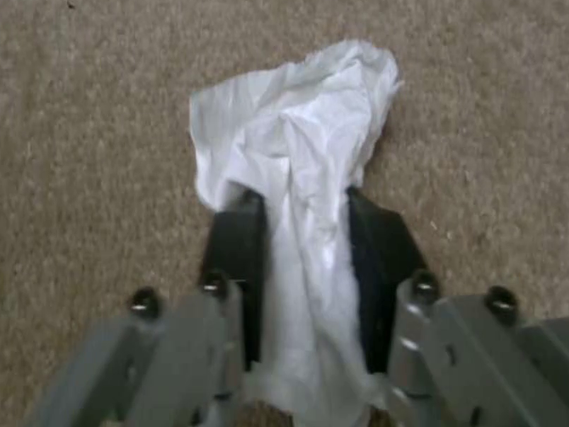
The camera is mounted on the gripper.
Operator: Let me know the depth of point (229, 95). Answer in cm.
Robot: 12.0
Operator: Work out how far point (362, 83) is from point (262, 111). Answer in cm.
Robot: 3.5
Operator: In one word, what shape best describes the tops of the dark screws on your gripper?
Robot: Round
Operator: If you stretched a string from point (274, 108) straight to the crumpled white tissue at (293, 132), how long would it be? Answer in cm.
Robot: 1.1
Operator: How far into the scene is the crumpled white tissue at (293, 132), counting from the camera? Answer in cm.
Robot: 11.4
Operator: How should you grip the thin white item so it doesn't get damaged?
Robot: Gently, without tearing it.
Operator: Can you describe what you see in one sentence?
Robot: A crumpled white tissue lies on a brown carpet between the two dark-tipped fingers of my gripper.
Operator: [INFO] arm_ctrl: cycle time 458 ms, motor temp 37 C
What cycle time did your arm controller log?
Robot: 458 ms
